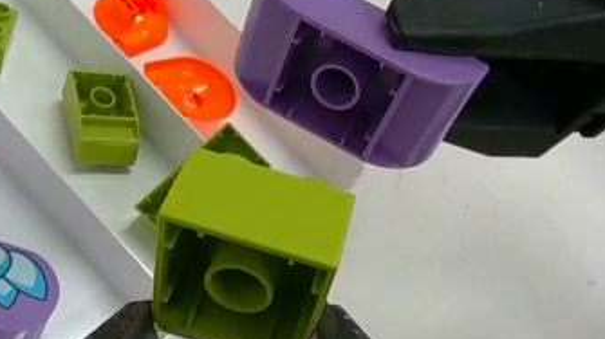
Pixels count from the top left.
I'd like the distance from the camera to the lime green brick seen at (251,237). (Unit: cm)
~12.1 centimetres.
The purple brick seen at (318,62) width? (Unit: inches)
~1.4 inches.
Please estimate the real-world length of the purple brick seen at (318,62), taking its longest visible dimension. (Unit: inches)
~2.3 inches.
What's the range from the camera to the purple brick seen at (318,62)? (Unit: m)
~0.187 metres.
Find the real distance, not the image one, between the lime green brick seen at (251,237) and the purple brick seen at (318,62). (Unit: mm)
~82 millimetres.
